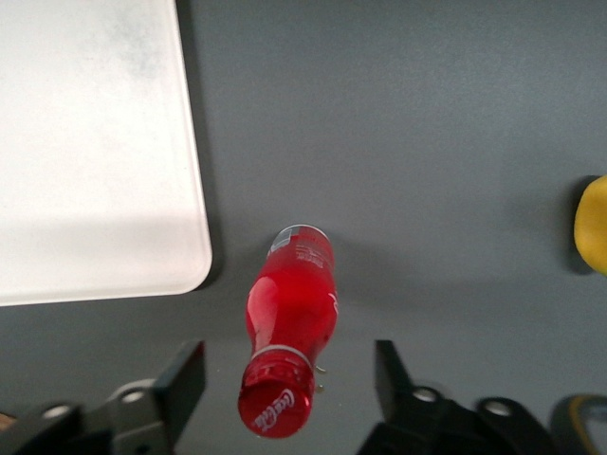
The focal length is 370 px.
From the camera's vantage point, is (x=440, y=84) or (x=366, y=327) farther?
(x=366, y=327)

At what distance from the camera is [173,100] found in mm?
280

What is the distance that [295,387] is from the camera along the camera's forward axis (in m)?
0.128

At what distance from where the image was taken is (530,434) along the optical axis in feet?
0.275

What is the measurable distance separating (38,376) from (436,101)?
428mm

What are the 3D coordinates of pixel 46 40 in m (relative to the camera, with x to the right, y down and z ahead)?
(-0.195, -0.141, 0.271)

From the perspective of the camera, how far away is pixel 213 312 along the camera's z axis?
1.055 ft

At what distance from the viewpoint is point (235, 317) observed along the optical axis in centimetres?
32.2

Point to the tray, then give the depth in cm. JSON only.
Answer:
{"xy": [95, 152], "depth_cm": 29.0}

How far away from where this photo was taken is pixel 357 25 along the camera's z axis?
0.875ft

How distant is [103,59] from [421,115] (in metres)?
0.245

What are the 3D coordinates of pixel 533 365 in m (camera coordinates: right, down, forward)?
(0.206, 0.126, 0.330)

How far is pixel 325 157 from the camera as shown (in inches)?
11.38

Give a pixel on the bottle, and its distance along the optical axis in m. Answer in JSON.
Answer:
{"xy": [289, 327], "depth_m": 0.160}

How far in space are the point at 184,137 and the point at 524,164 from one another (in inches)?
10.64

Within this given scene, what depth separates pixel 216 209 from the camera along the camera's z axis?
0.300 meters

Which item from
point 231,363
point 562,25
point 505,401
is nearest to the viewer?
point 505,401

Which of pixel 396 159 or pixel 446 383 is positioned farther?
pixel 446 383

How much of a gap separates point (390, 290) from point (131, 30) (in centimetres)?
28.8
